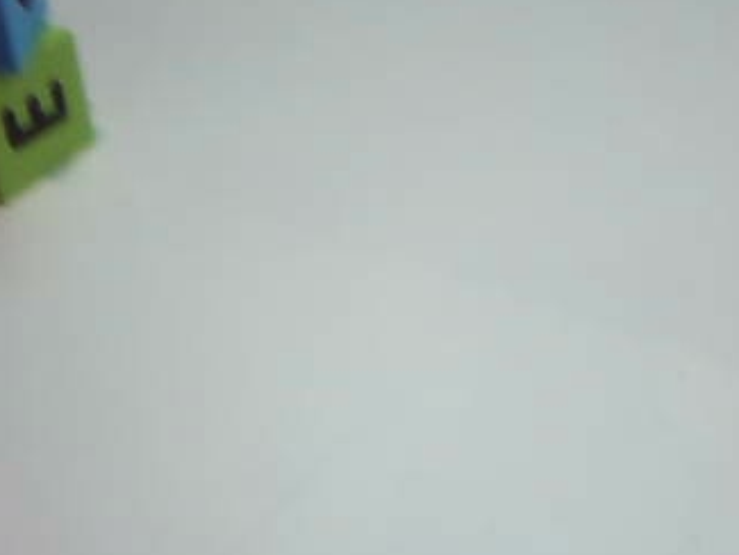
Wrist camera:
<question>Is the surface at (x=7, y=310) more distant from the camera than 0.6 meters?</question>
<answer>No</answer>
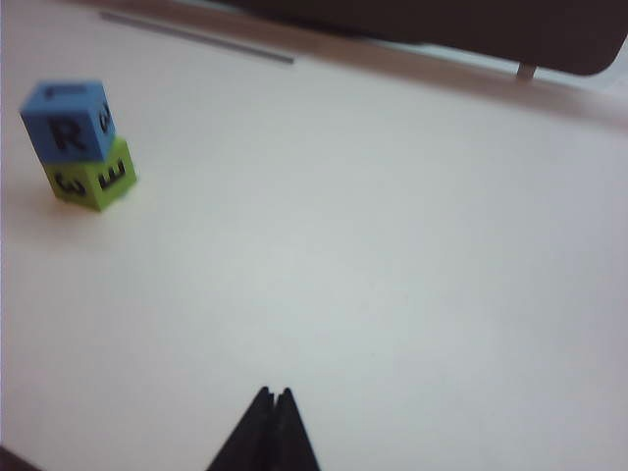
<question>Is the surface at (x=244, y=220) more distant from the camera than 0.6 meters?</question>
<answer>No</answer>
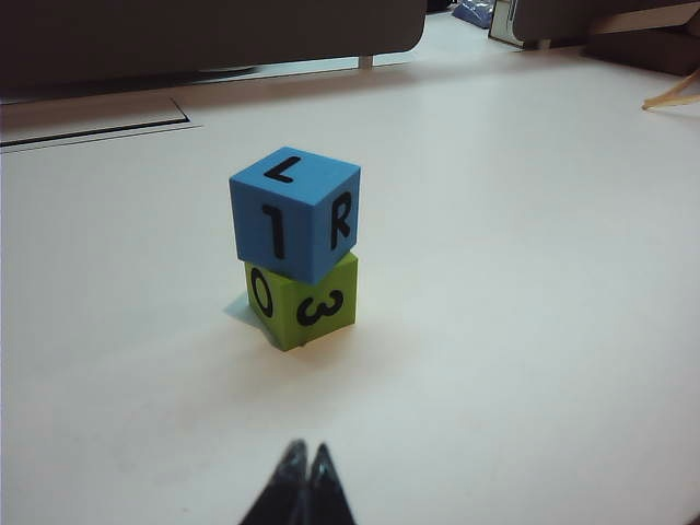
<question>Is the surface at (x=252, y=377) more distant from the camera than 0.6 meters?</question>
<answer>No</answer>
